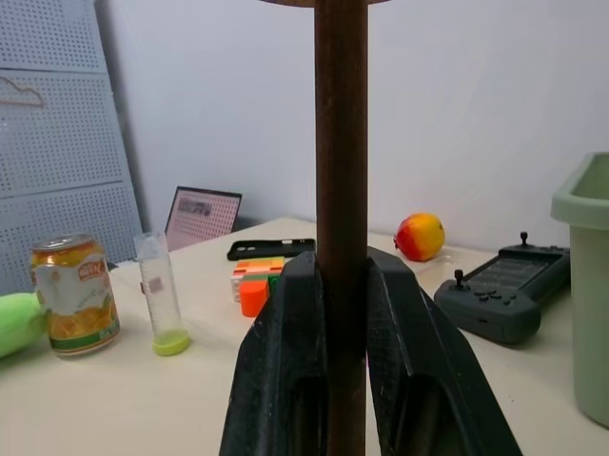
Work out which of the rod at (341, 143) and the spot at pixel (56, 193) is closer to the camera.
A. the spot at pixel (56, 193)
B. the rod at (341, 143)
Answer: B
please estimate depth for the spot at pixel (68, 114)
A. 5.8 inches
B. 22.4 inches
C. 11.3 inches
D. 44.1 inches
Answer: D
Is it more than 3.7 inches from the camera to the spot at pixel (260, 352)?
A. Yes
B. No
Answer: B
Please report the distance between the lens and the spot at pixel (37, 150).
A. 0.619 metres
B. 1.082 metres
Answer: B
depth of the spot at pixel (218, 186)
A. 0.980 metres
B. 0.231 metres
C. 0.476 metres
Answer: A
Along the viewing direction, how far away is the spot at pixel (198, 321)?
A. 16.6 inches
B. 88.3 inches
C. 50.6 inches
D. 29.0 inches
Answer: A
